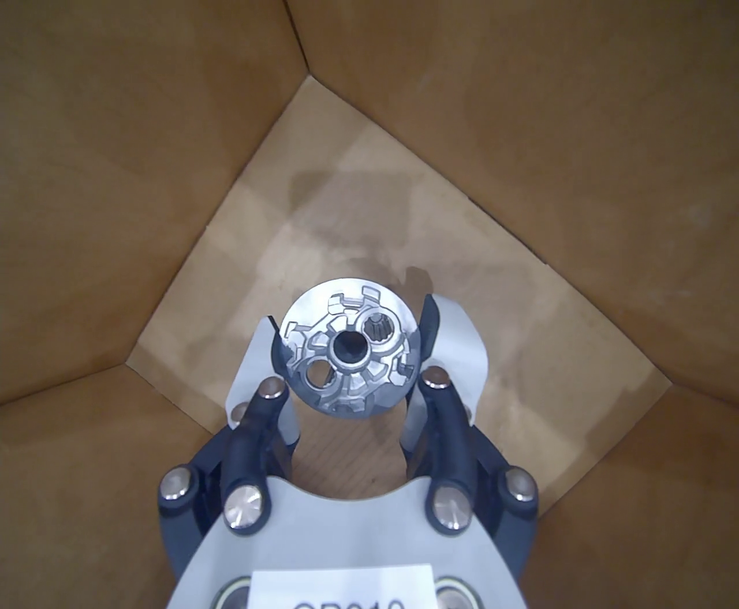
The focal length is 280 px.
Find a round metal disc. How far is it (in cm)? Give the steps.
Location: (350, 329)
Edges: (350, 278), (350, 417)
Span in pixels = 417 - 278 = 139 px
Physical span ≈ 5.2 cm
Depth = focal length × physical span / span in pixels = 280 × 5.2 / 139 = 10.5 cm
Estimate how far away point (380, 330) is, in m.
0.104
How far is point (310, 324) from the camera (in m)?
0.106
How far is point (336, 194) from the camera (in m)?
0.163
